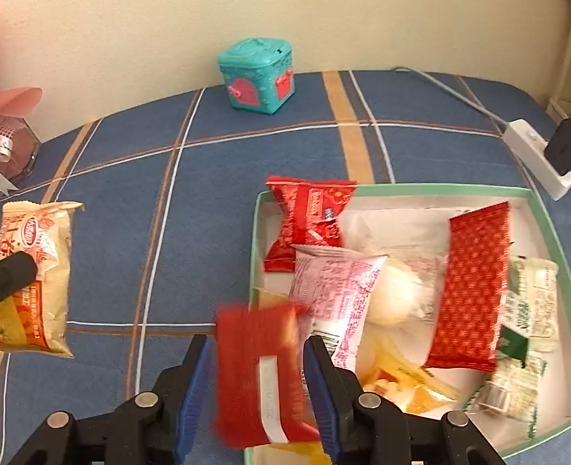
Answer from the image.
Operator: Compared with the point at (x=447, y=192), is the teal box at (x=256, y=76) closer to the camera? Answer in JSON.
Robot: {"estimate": false}
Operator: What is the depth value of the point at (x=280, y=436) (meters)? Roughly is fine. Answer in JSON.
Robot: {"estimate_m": 0.11}
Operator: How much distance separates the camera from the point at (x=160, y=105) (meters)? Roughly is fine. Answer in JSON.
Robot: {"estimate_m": 0.44}
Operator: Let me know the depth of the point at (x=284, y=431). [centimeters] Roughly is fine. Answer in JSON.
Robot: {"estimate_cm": 11}
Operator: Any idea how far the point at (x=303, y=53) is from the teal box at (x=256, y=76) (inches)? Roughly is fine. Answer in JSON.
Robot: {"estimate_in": 6}
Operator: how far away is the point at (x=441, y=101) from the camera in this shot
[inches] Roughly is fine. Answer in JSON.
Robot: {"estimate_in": 15}
